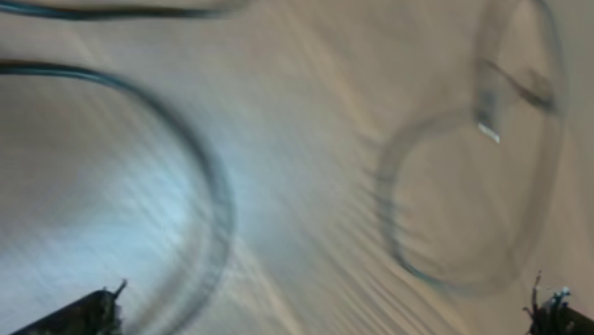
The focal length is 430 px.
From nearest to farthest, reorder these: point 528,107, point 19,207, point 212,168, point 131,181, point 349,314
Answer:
point 19,207
point 131,181
point 212,168
point 349,314
point 528,107

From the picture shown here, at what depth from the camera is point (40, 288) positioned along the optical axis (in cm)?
20.8

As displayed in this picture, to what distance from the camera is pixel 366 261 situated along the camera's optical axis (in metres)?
0.317

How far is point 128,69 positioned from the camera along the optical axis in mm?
218

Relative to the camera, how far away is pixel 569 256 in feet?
1.628

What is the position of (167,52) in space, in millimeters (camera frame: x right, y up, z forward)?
(-66, 60, 227)

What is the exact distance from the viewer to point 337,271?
0.303m

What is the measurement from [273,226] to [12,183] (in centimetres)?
13.6

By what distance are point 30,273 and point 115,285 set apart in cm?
3.7

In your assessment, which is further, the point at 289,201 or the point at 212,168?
the point at 289,201

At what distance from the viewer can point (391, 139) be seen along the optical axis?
1.042ft

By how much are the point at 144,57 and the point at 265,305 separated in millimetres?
163

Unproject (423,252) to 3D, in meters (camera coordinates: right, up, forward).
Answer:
(0.106, -0.071, 0.350)

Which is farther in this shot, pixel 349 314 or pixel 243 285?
pixel 349 314

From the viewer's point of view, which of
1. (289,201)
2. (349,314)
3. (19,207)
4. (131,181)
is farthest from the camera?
(349,314)

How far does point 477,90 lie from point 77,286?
1.086 feet

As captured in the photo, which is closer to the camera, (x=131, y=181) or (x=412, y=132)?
(x=131, y=181)

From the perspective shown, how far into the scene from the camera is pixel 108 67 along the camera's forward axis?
0.213m

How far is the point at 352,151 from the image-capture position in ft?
0.979

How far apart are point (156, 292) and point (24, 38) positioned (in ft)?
0.450

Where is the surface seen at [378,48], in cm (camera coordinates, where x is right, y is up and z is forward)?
(5.9, 8.5, 30.1)

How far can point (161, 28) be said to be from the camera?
0.734 ft

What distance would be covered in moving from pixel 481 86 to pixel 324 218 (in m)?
0.197
